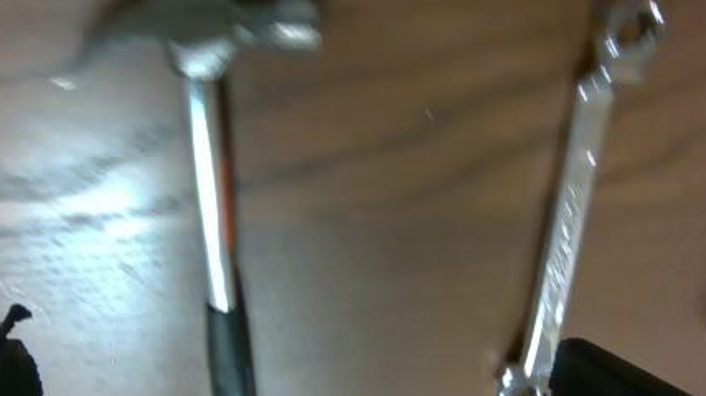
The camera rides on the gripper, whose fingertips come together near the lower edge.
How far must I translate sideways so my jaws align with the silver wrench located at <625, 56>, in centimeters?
Maybe 9.6 cm right.
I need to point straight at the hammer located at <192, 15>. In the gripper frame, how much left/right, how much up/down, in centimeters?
You'd move 2.4 cm left and 5.5 cm up.
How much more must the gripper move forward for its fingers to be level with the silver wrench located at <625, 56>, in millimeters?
83 mm along the approach axis.
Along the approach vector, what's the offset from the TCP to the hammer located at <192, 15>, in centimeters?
The hammer located at <192, 15> is 6.8 cm ahead.
